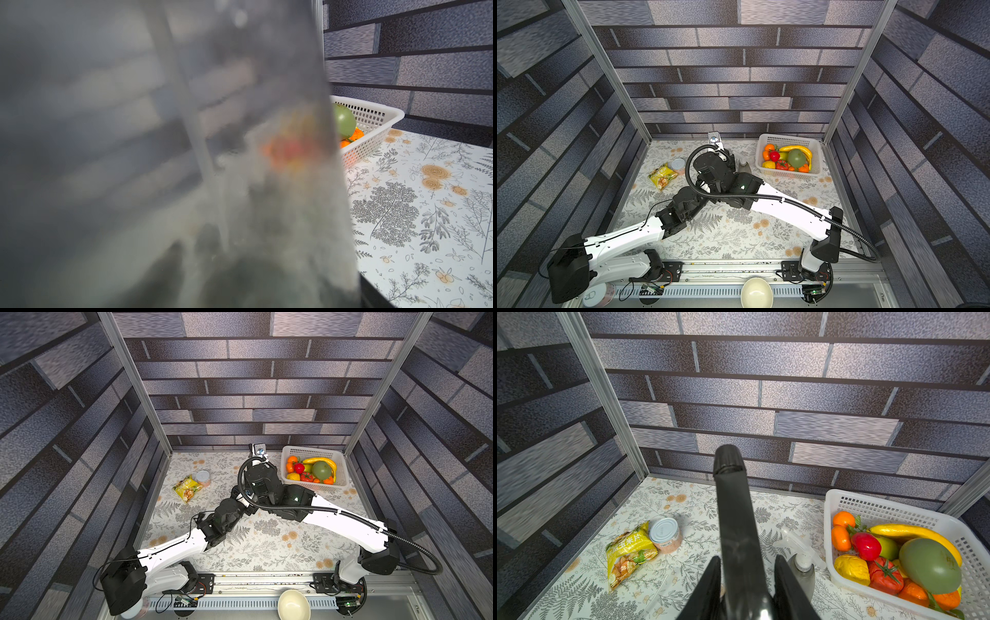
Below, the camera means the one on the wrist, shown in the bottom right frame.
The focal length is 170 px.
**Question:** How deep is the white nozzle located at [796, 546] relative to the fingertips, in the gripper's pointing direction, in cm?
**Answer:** 15.9 cm

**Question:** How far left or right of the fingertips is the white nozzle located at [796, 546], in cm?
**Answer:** 9.0 cm right

